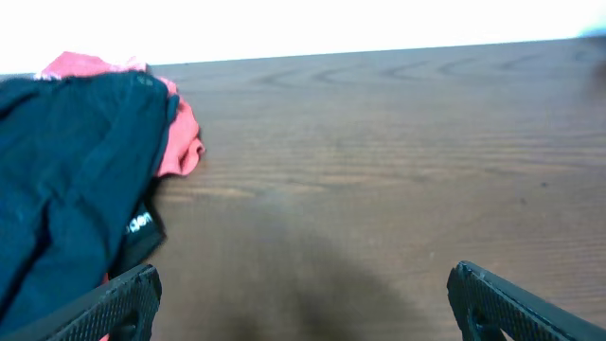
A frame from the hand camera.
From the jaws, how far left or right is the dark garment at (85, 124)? 217 mm left
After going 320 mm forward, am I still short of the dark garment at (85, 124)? no
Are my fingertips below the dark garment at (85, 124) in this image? yes
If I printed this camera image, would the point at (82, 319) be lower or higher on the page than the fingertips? lower
